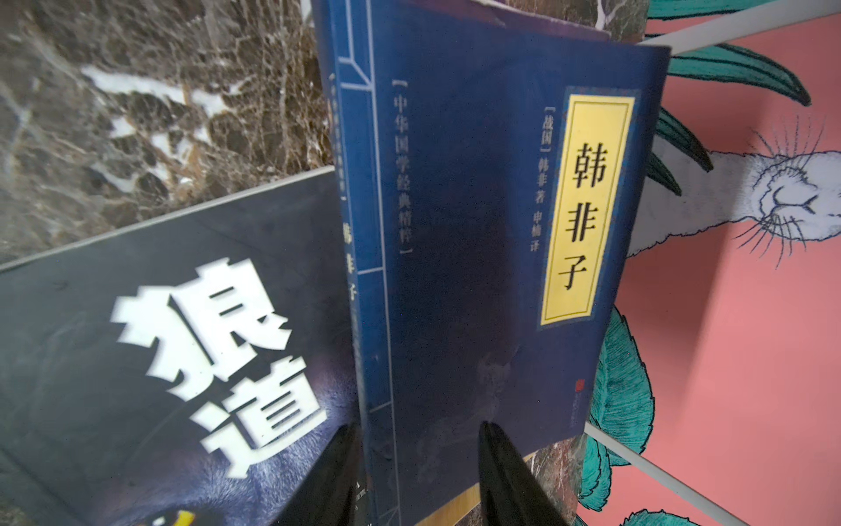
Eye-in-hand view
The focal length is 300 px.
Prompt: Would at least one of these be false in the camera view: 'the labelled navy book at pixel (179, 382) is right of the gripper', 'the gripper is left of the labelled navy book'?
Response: Yes.

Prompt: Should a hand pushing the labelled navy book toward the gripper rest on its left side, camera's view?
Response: Yes.

